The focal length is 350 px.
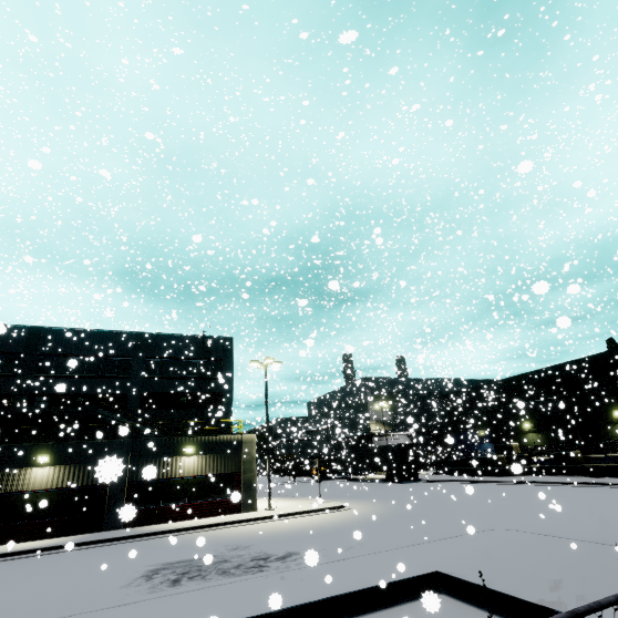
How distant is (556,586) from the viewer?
7243 mm

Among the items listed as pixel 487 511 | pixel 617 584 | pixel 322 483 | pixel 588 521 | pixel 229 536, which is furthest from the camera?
pixel 322 483

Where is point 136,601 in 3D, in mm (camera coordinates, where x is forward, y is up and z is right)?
(8265, -6964, -4080)

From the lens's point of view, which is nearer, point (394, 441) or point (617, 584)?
point (617, 584)

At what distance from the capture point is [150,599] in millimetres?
8367

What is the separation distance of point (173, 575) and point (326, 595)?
6257 mm

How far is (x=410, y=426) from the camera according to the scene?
58748 millimetres

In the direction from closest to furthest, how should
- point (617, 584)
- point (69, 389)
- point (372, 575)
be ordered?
point (617, 584) → point (372, 575) → point (69, 389)

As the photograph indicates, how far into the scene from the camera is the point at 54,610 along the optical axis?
353 inches

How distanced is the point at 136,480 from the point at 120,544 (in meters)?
4.81

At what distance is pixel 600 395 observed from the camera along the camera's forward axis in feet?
96.3

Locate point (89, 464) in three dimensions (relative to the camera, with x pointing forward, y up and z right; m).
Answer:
(21.02, -9.39, -13.17)

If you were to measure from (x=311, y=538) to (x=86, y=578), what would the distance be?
8.21 meters

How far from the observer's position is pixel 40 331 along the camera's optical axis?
96.9ft

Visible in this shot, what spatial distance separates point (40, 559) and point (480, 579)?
17699mm

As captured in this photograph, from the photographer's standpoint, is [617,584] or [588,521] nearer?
[617,584]

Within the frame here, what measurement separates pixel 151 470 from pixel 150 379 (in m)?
31.3

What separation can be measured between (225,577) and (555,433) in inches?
1321

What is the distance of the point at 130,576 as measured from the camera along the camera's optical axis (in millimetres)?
11495

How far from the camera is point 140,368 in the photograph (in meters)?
31.4

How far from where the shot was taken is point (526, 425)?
1366 inches

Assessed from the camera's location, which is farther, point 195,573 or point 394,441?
point 394,441

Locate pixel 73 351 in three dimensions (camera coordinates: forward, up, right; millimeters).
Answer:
(30092, -3743, -20078)
